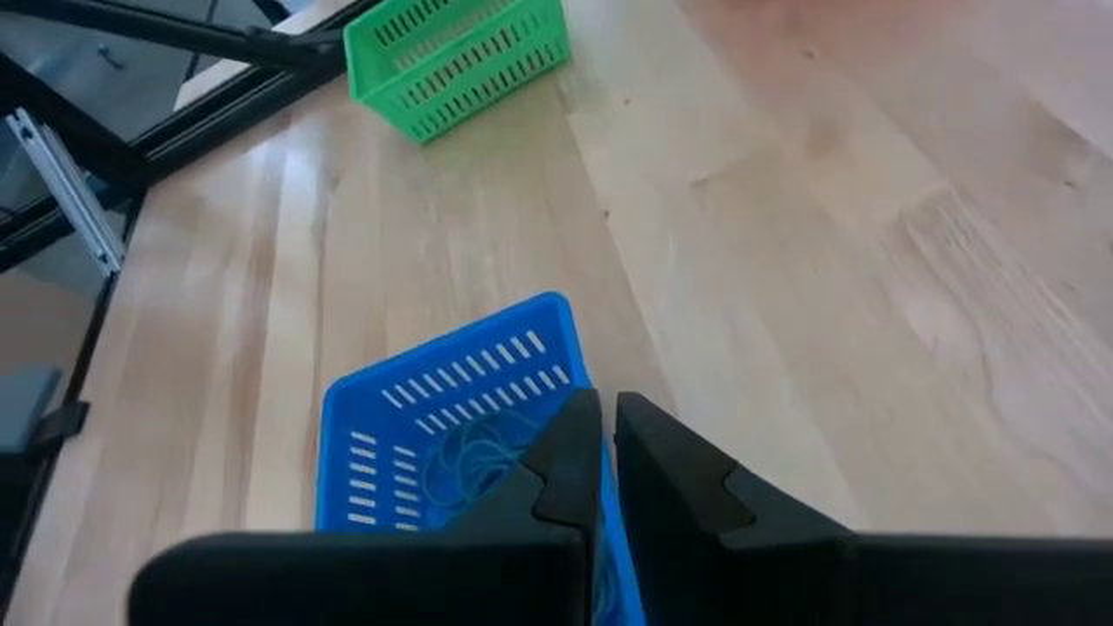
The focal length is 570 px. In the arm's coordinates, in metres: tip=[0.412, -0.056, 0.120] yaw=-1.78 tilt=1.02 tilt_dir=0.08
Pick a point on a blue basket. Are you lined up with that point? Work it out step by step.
Blue basket: pixel (456, 392)
Going straight down, the gripper lands at: (732, 542)
Offset right in the picture ≈ -0.101 m
Offset up in the picture ≈ 0.065 m
Picture right, in the arm's axes = (cos(yaw), sin(yaw)) = (cos(-1.78), sin(-1.78)) = (-0.208, -0.978)
Picture up, in the arm's axes = (-sin(yaw), cos(yaw)) = (0.978, -0.208)
Move = offset right × picture right + offset up × picture up = -0.101 × (-0.208, -0.978) + 0.065 × (0.978, -0.208) = (0.085, 0.085) m
Target = tip + move = (0.412, -0.056) + (0.085, 0.085) = (0.497, 0.029) m
Length of the move = √(0.085² + 0.085²) = 0.120 m
Lined up (within 0.02 m)? 0.120 ≥ 0.02, so no
